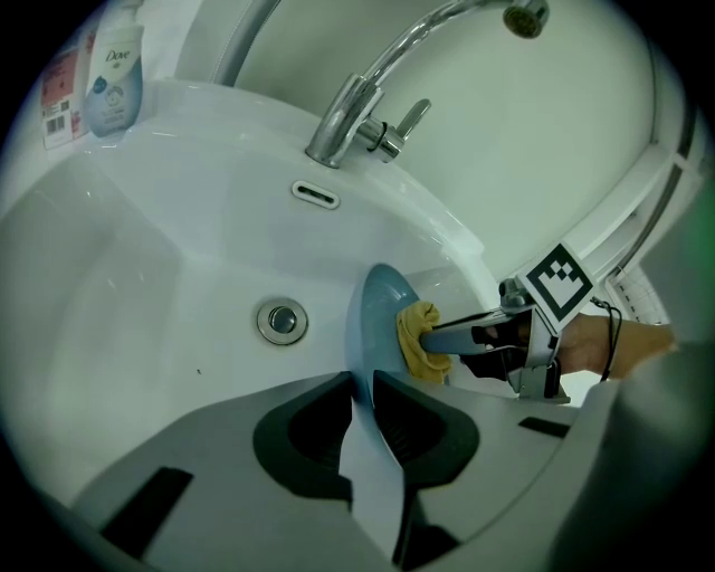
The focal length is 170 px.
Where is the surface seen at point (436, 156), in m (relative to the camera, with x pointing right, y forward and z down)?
(0.193, 0.342, -0.330)

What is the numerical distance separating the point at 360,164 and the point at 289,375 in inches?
11.73

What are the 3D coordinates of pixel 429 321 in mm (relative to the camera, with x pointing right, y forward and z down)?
(85, 195, 41)

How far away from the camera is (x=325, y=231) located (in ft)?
0.661

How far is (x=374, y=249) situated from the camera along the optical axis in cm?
24.2

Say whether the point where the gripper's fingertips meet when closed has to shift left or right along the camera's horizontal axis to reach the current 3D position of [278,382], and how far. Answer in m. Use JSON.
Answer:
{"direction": "left", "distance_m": 0.098}

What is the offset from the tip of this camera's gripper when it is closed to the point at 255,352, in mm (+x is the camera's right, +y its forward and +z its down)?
(-124, 54, 19)

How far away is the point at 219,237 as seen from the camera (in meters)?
0.161

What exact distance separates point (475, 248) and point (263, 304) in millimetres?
536

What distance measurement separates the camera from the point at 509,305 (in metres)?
0.148

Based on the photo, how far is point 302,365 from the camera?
18.6 cm

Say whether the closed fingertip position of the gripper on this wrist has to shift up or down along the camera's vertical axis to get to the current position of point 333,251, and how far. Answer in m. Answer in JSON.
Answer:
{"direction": "up", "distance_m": 0.102}

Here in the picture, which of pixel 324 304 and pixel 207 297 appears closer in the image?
pixel 207 297

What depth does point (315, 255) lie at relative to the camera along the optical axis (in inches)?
8.64

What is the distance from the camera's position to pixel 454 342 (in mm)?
168

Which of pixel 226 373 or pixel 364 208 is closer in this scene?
pixel 226 373

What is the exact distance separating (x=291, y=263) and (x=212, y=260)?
0.332ft

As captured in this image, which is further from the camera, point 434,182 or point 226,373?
point 434,182

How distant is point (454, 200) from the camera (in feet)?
1.483

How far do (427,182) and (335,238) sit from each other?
361mm

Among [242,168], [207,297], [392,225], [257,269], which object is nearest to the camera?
[242,168]

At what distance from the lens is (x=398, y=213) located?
0.710 ft

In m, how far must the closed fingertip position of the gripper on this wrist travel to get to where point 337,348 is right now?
0.123

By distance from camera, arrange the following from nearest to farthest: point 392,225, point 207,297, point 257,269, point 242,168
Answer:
point 242,168 < point 207,297 < point 257,269 < point 392,225

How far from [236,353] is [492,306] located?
47.8 centimetres

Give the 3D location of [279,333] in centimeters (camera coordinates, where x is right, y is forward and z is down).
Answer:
(-9.6, 18.8, 5.5)

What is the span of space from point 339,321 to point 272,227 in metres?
0.155
